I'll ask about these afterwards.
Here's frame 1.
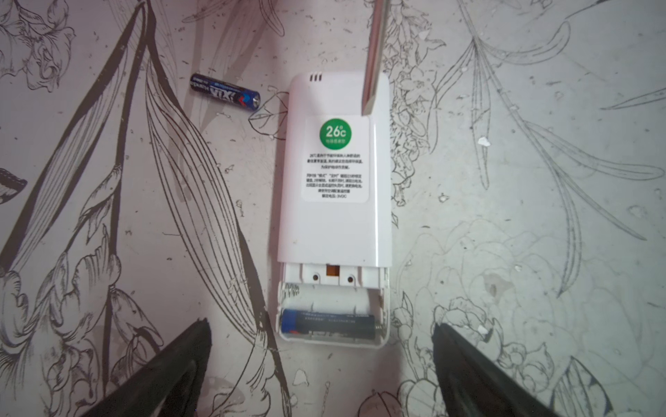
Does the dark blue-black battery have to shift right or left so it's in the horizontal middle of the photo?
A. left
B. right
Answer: B. right
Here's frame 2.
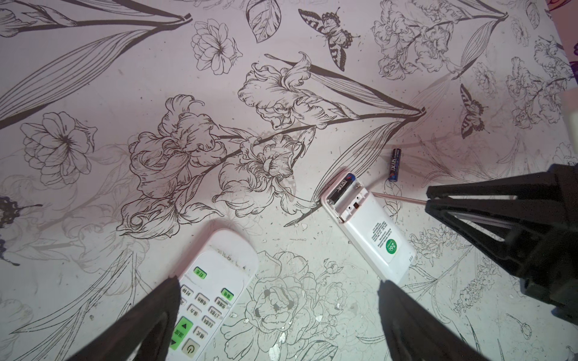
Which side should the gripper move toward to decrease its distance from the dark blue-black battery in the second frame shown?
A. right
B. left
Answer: A. right
